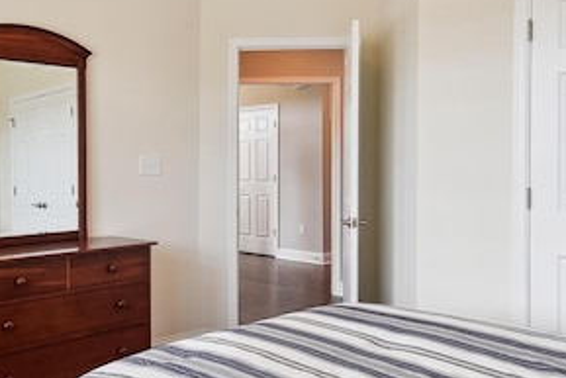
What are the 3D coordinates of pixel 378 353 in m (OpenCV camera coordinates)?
(0.24, 0.43, 1.61)

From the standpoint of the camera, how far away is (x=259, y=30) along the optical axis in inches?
159

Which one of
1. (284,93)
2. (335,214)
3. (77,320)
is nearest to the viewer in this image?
(77,320)

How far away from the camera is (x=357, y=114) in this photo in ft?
11.3

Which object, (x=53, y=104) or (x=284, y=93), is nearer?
(x=53, y=104)

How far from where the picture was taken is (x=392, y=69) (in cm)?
375

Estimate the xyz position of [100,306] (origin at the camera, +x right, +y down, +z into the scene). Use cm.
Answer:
(-94, 60, 295)

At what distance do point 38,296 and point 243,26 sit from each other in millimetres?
2294

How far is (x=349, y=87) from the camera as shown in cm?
364

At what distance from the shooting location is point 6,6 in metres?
2.98

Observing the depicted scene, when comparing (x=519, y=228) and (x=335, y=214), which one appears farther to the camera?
(x=335, y=214)

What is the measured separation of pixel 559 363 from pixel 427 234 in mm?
1578

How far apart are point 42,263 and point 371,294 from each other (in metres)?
2.45

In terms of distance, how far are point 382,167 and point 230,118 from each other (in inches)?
42.5

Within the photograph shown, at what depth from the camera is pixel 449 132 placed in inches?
122

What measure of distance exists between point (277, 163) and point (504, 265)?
209 inches

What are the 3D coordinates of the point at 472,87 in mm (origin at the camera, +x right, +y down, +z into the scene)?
(899, -498, 3006)

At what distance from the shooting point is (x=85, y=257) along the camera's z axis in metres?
2.87

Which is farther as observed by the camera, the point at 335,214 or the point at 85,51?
the point at 335,214

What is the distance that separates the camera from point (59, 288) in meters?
2.76

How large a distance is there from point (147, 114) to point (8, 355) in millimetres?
1725

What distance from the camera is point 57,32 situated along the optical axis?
322 centimetres

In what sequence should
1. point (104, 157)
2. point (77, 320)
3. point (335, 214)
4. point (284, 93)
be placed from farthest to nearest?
1. point (284, 93)
2. point (335, 214)
3. point (104, 157)
4. point (77, 320)
